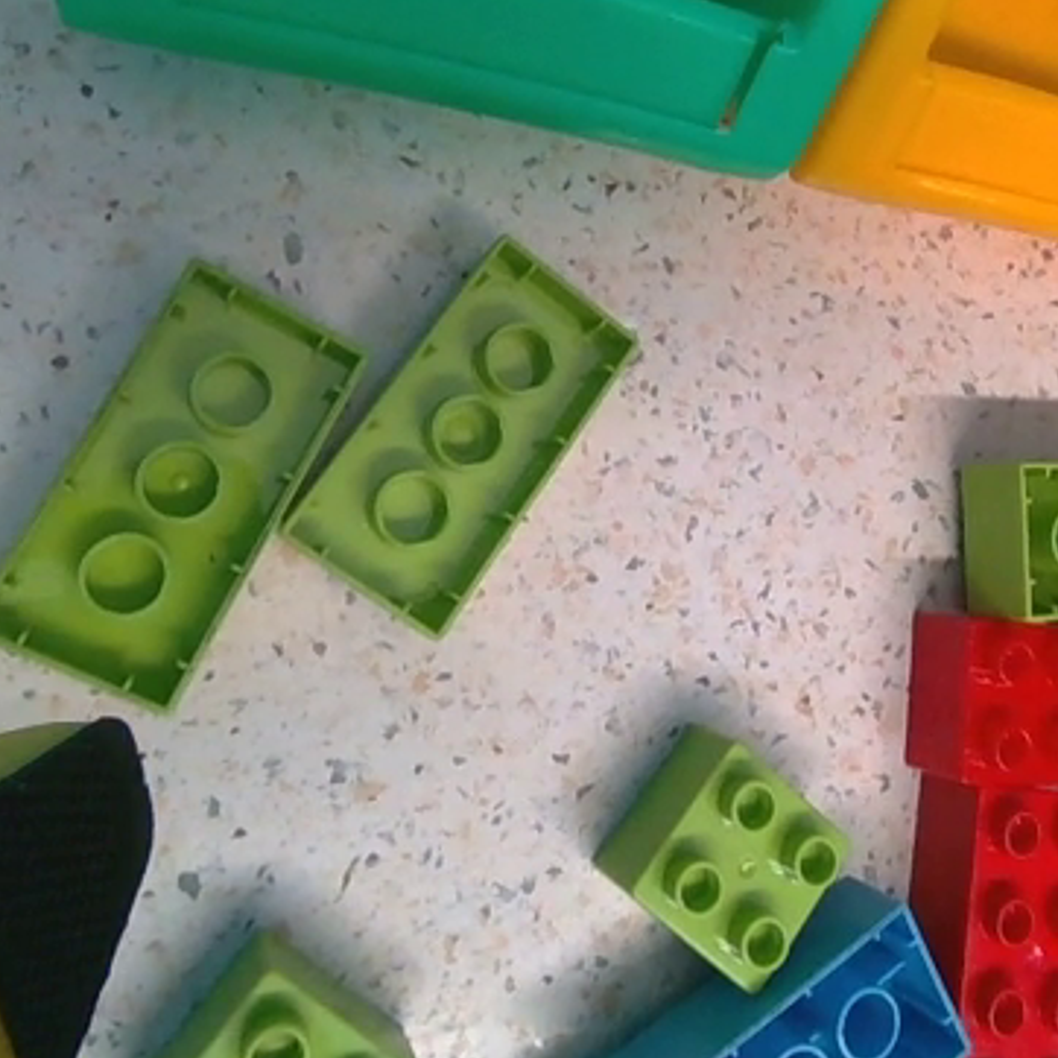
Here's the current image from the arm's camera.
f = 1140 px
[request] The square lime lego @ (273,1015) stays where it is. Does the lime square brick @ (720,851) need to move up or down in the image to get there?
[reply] Down.
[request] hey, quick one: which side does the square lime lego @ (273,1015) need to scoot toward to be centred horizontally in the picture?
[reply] Right.
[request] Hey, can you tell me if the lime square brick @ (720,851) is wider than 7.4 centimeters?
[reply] No.
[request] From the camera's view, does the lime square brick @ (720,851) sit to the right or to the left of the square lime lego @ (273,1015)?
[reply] Right.
